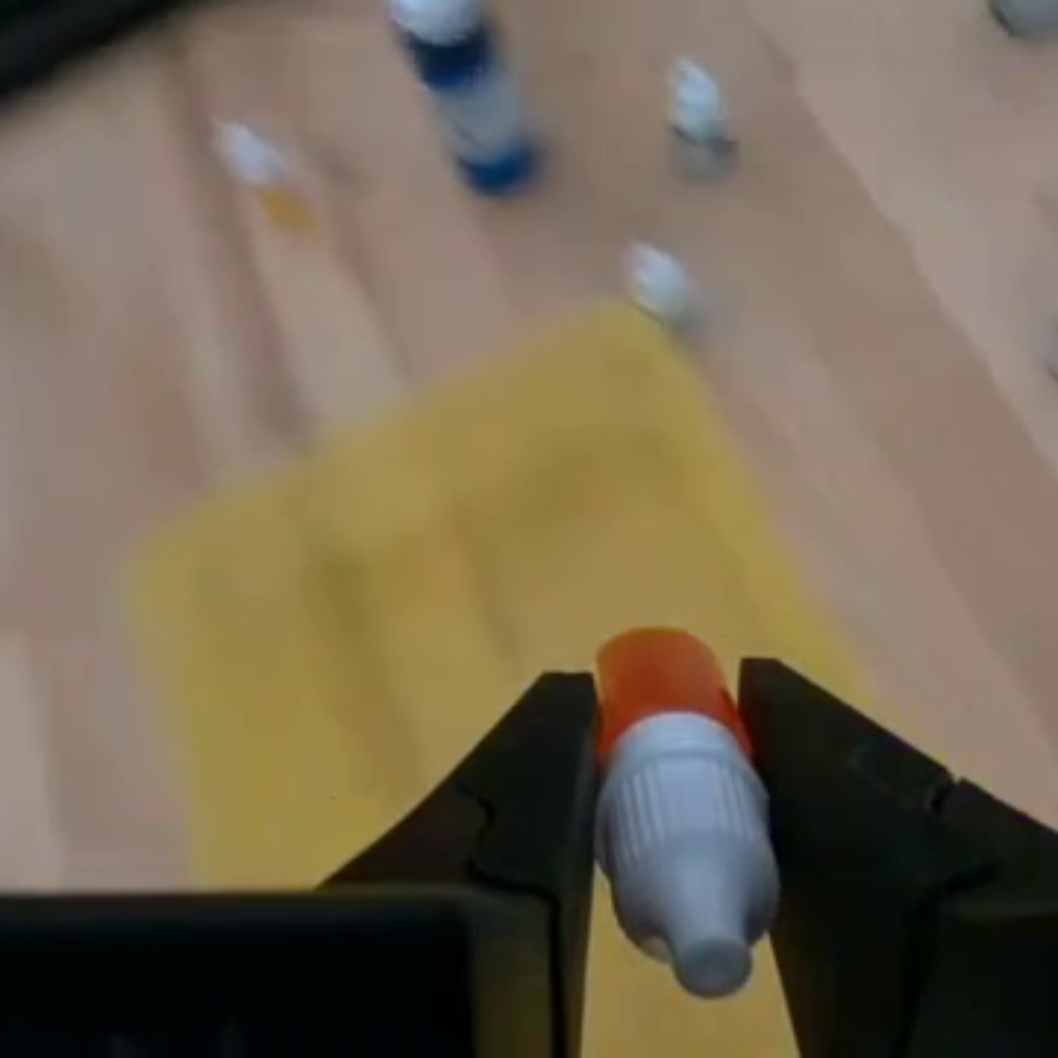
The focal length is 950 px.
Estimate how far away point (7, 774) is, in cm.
35.8
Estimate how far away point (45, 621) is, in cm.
37.9
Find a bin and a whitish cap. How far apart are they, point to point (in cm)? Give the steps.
Bin: at (392, 648), depth ≈ 34.3 cm
Whitish cap: at (665, 794), depth ≈ 8.2 cm
Gap in the image plane ≈ 7.7 cm
Depth gap = 34.3 − 8.2 = 26.1 cm
Straight-line distance = √(gap in the image plane² + depth gap²) = √(7.7² + 26.1²) = 27.2 cm
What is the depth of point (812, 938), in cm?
7.9
